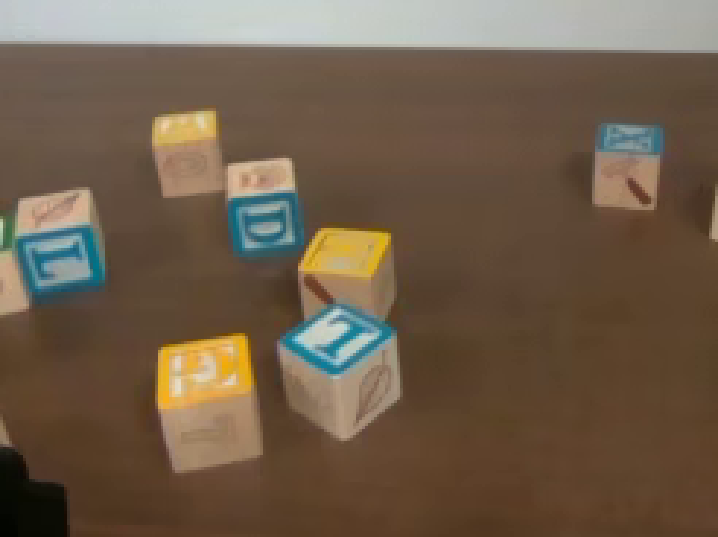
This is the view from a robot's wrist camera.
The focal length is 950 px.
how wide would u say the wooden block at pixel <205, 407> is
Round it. About 3 centimetres
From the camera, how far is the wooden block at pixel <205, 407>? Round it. About 31 centimetres
